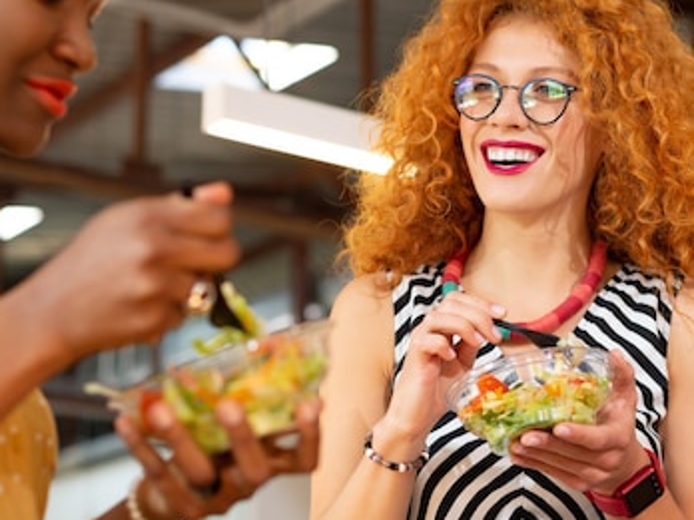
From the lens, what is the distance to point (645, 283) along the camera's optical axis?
2664mm

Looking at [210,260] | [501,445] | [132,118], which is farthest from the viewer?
[132,118]

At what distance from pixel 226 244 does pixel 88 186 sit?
29.6 feet

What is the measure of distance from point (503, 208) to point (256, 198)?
1086cm

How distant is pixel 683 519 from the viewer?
226 cm

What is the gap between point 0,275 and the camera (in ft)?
45.2

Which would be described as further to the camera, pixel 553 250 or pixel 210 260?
pixel 553 250

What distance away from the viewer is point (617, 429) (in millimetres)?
2079

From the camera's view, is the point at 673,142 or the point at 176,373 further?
the point at 673,142

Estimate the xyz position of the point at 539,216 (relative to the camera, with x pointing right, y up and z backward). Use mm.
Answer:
(307, 70, -2647)

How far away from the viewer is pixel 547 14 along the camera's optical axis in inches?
108

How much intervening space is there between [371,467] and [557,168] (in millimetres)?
609

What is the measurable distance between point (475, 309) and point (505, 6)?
28.9 inches

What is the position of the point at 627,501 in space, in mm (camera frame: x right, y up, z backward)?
(371, -320, -2193)

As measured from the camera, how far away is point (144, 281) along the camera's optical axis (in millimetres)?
1171

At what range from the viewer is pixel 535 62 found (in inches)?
105

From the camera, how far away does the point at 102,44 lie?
36.2ft

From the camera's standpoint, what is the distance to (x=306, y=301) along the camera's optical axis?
1359 cm

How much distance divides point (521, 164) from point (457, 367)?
0.44 metres

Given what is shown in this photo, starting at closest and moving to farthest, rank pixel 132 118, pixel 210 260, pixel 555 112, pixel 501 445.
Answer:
pixel 210 260 < pixel 501 445 < pixel 555 112 < pixel 132 118

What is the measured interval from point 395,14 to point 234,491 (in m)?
10.1

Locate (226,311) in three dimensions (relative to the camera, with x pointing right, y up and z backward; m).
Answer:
(-0.10, -0.04, -1.37)

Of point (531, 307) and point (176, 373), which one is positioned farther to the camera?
point (531, 307)
